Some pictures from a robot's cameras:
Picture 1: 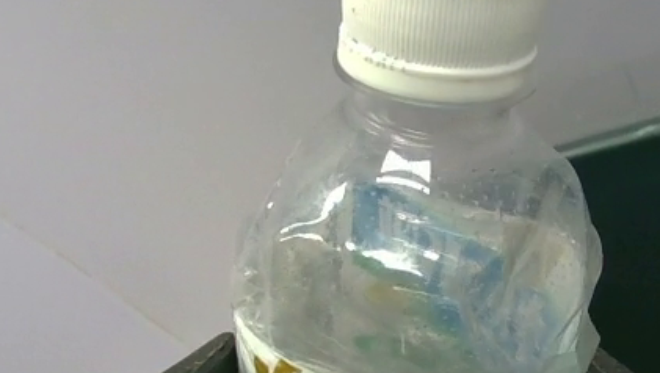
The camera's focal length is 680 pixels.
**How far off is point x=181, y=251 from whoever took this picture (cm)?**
Roughly 68.2 centimetres

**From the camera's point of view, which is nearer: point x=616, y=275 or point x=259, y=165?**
Point x=616, y=275

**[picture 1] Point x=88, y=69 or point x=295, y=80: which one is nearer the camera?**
Point x=295, y=80

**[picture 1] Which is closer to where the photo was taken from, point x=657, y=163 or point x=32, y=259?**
Point x=657, y=163

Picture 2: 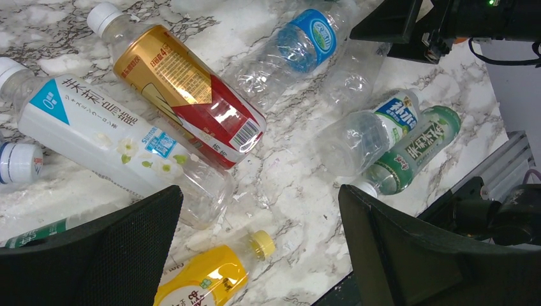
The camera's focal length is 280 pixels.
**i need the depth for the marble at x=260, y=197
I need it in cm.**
Roughly 34.0 centimetres

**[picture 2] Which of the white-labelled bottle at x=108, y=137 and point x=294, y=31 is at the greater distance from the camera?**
Point x=294, y=31

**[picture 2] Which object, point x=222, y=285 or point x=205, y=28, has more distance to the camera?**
Point x=205, y=28

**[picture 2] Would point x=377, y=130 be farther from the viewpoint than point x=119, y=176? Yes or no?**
Yes

